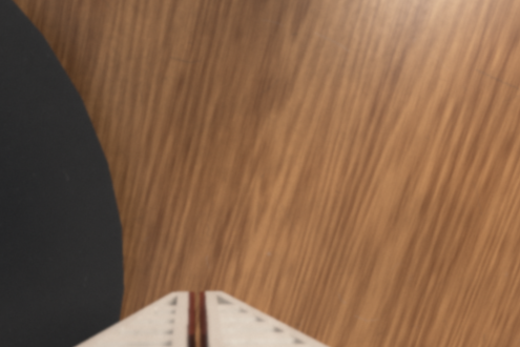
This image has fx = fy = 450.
What is the two-direction offset between the gripper axis and the spot at pixel (127, 98)? No need to be exact.
left 1 inch / up 2 inches

if the hand moves 4 inches straight ahead, does it still fall short of the spot at pixel (127, 98)
(yes/no)
no

